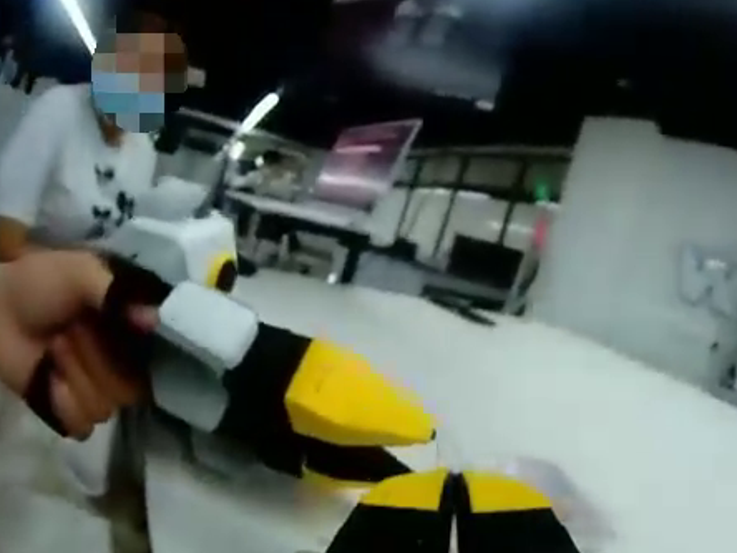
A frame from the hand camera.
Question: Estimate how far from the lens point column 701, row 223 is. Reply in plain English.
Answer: Maybe 1786 mm.

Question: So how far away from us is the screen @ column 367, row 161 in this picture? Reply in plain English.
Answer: Approximately 782 mm.

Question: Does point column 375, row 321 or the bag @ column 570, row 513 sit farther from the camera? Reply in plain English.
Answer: Farther: point column 375, row 321

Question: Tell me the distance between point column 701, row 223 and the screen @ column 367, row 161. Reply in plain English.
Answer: It's about 2718 mm.

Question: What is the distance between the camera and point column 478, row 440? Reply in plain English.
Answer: I'd estimate 236 mm.

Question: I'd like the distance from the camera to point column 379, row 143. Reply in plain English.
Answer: The camera is 769 mm from point column 379, row 143.

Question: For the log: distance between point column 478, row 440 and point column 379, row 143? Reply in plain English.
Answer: Straight line: 688 mm.

